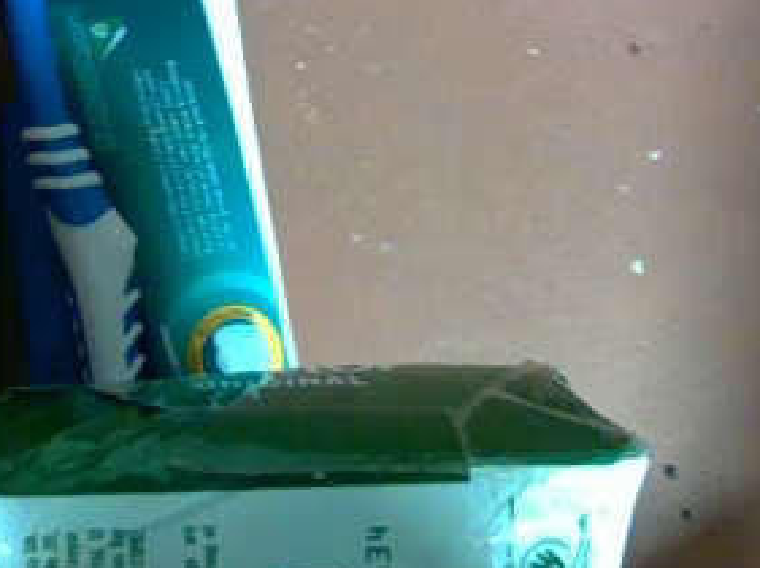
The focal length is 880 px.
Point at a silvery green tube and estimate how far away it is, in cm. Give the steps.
Location: (147, 31)
Opposite edges: (96, 159), (254, 134)
Span in the image = √((254 - 96)² + (159 - 134)²) = 160 px
True span ≈ 2.3 cm
Depth = focal length × true span / span in the image = 880 × 2.3 / 160 = 12.6 cm
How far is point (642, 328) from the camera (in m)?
0.157
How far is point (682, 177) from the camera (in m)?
0.154
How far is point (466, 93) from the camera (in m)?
0.149
